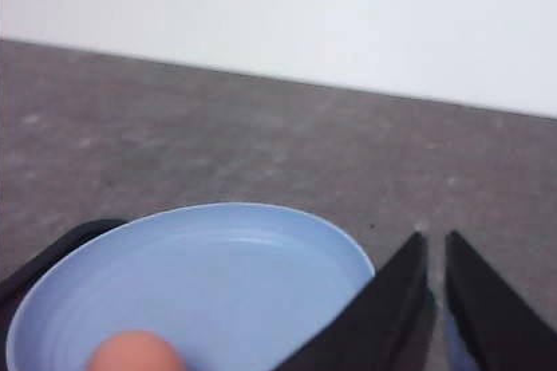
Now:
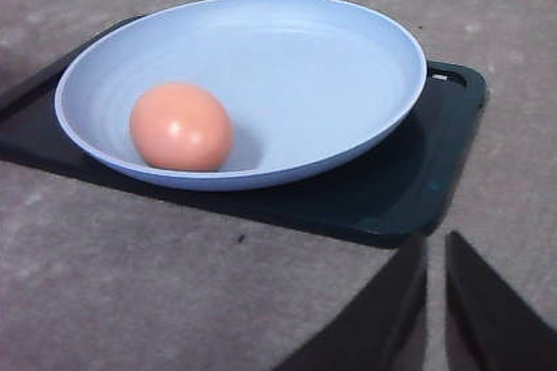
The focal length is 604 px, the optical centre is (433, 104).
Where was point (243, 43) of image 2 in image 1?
[197, 256]
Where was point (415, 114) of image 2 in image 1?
hidden
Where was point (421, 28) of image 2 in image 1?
[373, 228]
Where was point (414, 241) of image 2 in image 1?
on the gripper
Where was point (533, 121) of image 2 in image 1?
hidden
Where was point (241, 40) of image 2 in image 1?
[196, 253]
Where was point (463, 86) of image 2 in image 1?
hidden
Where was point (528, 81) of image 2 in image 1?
hidden
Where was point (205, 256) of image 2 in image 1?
out of view
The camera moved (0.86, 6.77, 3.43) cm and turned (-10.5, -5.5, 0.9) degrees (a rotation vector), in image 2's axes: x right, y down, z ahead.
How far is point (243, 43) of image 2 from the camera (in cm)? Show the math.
Match in image 1: (197, 256)
Lens distortion: small
With the camera's turn undone = (197, 256) rotated by (10.5, 5.5, -0.9) degrees = (269, 142)
Disparity in y = 142 - 43 = 99 px
Pixels from centre = 142 - 104 = 38 px
Depth = (focal length × move down - pixels from centre × move ahead) / disparity = (604 × 6.77 - 38 × 3.43) / 99 = (4089.08 - 130.34) / 99 = 3958.74 / 99 = 40.0 cm
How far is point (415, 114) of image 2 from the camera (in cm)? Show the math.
Match in image 1: hidden, so can't triangulate
Estimated depth ≈ 36.1 cm
